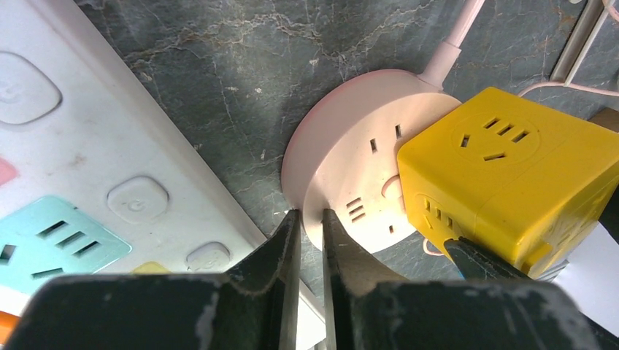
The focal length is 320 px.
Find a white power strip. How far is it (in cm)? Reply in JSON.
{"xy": [95, 149], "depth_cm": 8.5}
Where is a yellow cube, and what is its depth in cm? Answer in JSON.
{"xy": [510, 167], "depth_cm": 11.4}
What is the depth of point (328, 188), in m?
0.138
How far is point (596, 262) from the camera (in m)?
0.615
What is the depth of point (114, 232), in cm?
10.3
